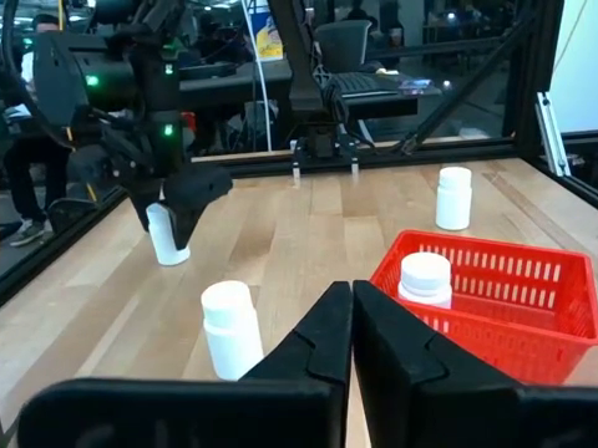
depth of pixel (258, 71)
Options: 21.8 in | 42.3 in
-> 42.3 in
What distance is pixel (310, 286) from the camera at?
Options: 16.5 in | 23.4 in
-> 16.5 in
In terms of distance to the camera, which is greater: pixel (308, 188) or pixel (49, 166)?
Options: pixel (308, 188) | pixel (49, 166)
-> pixel (49, 166)
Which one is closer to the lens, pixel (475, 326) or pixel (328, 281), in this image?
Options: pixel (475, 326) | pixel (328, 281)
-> pixel (475, 326)
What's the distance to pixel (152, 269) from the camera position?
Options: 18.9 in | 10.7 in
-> 18.9 in
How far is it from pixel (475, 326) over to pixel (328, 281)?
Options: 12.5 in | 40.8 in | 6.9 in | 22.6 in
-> 6.9 in
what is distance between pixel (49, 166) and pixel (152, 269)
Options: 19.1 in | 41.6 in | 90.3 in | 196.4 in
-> 90.3 in
